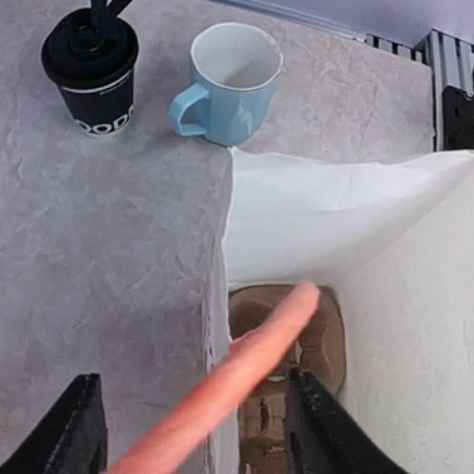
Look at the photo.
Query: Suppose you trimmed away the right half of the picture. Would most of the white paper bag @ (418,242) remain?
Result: no
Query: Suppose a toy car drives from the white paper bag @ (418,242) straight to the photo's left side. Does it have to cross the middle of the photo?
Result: yes
